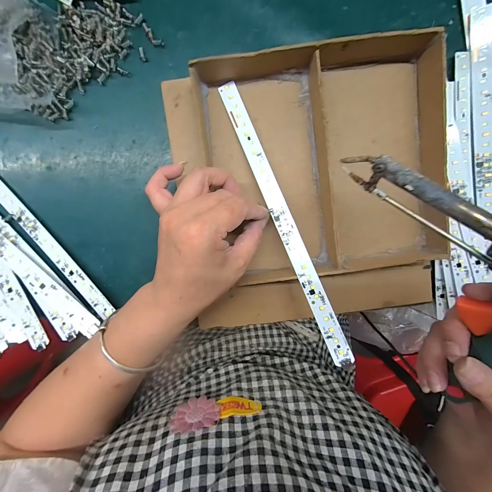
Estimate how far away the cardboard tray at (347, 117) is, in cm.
23.8
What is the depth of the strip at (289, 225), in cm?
23.4
